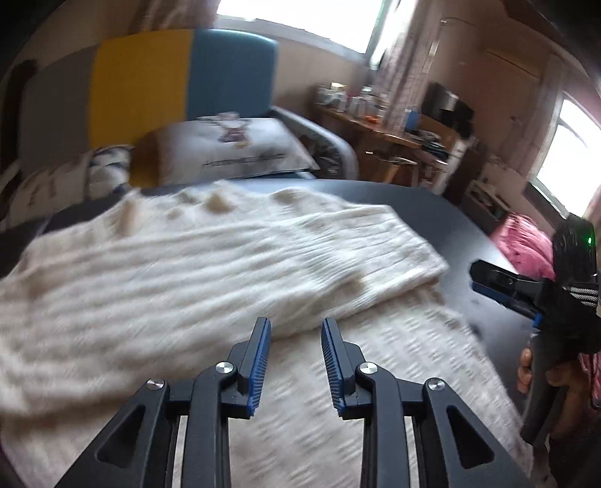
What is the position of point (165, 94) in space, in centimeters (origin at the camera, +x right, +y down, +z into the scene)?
(-46.0, -59.3, 55.6)

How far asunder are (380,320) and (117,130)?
0.93m

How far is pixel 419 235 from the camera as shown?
329 mm

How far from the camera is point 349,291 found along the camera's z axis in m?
0.19

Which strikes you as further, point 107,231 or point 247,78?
point 247,78

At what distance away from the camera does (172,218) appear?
7.88 inches

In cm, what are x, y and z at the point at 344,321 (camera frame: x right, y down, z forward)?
(3.8, 4.7, 17.4)

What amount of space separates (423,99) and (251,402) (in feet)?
8.04

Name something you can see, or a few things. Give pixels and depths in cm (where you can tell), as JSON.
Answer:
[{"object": "cluttered wooden desk", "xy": [379, 127]}, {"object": "chair", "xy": [180, 75]}, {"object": "cream knit sweater", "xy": [210, 270], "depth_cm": 15.5}, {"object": "bright window", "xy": [300, 22]}, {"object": "printed white cushion", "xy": [233, 154], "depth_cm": 63.1}]

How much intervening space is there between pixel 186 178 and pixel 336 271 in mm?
565

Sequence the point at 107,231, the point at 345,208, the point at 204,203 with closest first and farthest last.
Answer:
the point at 107,231 → the point at 204,203 → the point at 345,208

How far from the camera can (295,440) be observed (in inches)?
4.04

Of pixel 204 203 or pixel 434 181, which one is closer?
pixel 204 203

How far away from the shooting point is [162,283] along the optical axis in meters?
0.14

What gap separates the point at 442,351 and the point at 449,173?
239.9 cm

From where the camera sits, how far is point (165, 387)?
0.206ft

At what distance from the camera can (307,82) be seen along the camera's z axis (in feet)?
3.40

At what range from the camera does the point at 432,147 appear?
1332mm
